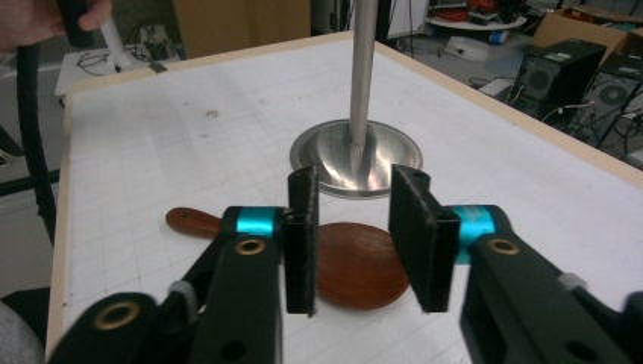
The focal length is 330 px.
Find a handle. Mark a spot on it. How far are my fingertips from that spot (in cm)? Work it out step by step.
Where the fingertips would meet: pixel (347, 200), depth ~ 11.2 cm
Handle: pixel (188, 220), depth ~ 28.1 cm
Forward = object depth - fingertip depth = 28.1 - 11.2 = 16.9 cm
Right of the fingertips ~ -12.2 cm
Down from the fingertips ~ 2.7 cm
Distance = sqrt(forward**2 + right**2 + down**2) = sqrt(16.9**2 + (-12.2)**2 + 2.7**2) = 21.0 cm
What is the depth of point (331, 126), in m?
0.416
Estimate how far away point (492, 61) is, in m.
2.296
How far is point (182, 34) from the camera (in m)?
1.725
